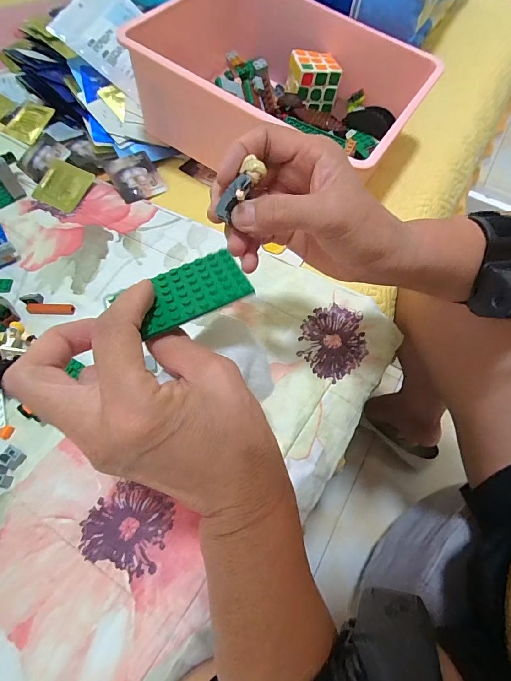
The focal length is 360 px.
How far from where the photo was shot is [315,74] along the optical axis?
447 millimetres

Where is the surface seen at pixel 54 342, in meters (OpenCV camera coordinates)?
(-0.098, 0.001, 0.177)

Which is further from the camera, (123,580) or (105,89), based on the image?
(105,89)

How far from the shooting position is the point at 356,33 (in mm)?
458

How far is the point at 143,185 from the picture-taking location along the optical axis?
461 millimetres

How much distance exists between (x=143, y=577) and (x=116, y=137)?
1.601 feet

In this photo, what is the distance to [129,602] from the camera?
260 millimetres

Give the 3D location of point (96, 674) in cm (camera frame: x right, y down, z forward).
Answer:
(-10.4, 21.9, 23.8)

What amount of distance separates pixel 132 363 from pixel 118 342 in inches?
0.44

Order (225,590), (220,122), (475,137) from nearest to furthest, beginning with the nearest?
(225,590)
(220,122)
(475,137)

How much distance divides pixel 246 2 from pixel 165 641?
2.186ft

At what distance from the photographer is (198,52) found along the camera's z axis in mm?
506

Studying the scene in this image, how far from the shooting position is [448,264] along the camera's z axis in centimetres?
25.2

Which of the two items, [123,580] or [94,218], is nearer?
[123,580]

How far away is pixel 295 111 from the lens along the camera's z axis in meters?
0.46

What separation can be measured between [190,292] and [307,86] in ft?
1.33

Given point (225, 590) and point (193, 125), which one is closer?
point (225, 590)

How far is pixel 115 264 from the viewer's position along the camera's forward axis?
0.41 meters

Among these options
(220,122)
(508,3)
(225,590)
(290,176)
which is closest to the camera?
(225,590)

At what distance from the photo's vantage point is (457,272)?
25.9cm

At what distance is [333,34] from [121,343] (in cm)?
53.3

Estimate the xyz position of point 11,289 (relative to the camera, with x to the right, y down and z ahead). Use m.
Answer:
(-0.269, -0.056, 0.401)

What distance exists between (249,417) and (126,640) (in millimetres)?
201
